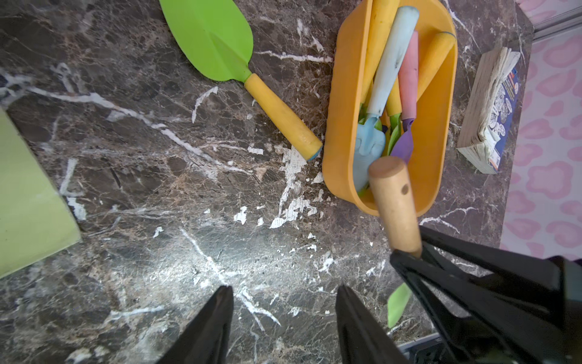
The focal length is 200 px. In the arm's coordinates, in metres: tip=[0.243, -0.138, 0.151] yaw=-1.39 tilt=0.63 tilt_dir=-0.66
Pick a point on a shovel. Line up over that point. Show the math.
Shovel: at (209, 25)
Going straight down, the gripper lands at: (222, 224)
Offset right in the picture ≈ -0.010 m
Offset up in the picture ≈ 0.181 m
Picture right, in the arm's axes = (cos(yaw), sin(yaw)) = (cos(-1.39), sin(-1.39)) = (0.180, -0.984)
Picture up, in the arm's axes = (-sin(yaw), cos(yaw)) = (0.984, 0.180)
Move = offset right × picture right + offset up × picture up = -0.010 × (0.180, -0.984) + 0.181 × (0.984, 0.180) = (0.176, 0.042) m
New position = tip + move = (0.243, -0.138) + (0.176, 0.042) = (0.419, -0.096) m
Distance to move = √(0.176² + 0.042²) = 0.181 m
Lined up already (within 0.02 m)? 0.181 ≥ 0.02, so no
